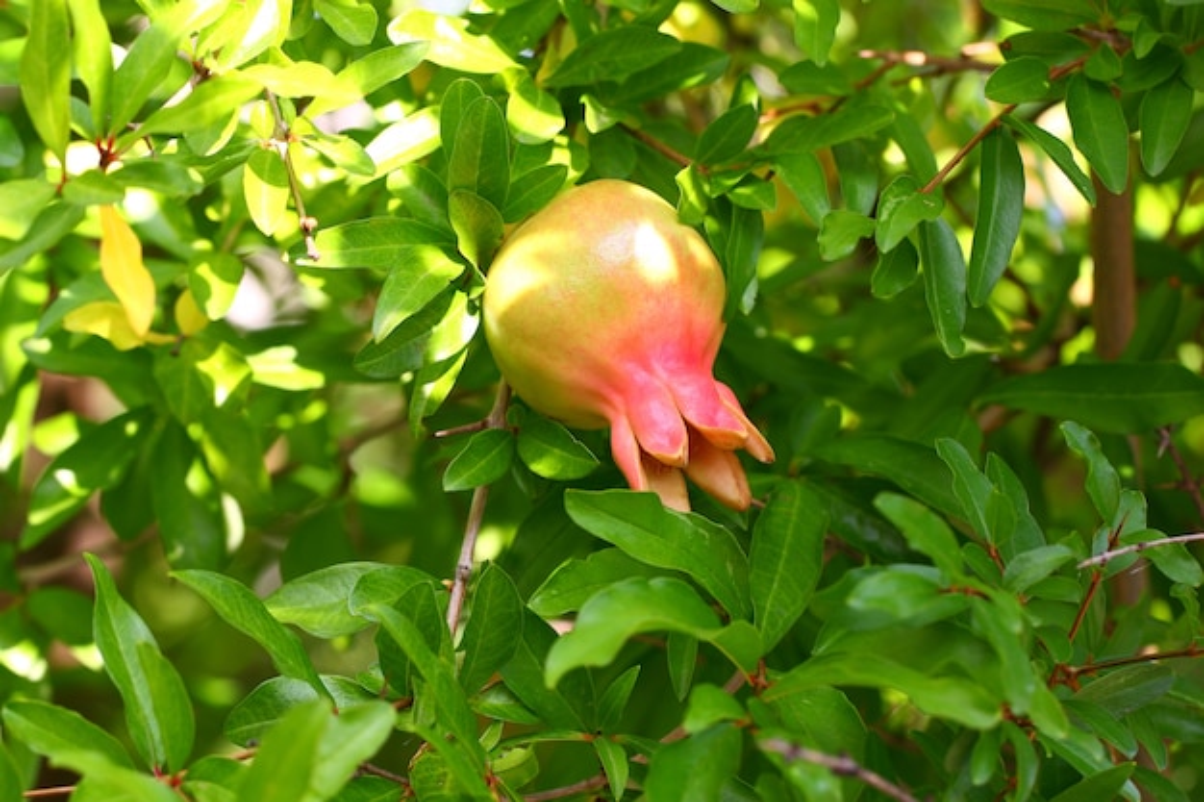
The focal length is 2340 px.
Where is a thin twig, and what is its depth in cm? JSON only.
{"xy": [474, 520], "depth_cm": 67.0}
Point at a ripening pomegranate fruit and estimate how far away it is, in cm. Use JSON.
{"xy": [622, 339], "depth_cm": 63.7}
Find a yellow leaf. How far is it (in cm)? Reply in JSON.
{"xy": [125, 270], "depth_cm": 69.6}
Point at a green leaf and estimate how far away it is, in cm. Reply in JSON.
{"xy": [897, 677], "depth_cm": 54.9}
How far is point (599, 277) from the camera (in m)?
0.638
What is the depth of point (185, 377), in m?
0.768
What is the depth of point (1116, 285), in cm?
86.5
